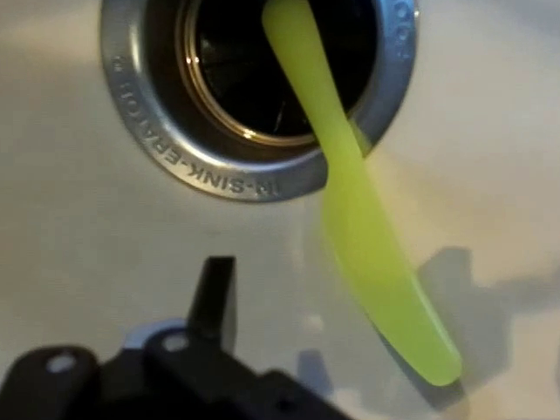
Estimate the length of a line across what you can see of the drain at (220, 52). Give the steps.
True size ≈ 11.3 cm
Opposite edges: (100, 52), (415, 52)
Size in the image = 415 - 100 = 315 px
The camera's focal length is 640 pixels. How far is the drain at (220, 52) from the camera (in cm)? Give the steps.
Depth = focal length × true size / size in the image = 640 × 11.3 / 315 = 23.0 cm
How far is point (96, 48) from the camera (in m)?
0.235
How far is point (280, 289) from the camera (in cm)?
23.7
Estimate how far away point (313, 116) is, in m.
0.218
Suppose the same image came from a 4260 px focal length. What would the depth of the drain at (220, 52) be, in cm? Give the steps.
Depth = focal length × true size / size in the image = 4260 × 11.3 / 315 = 152.8 cm
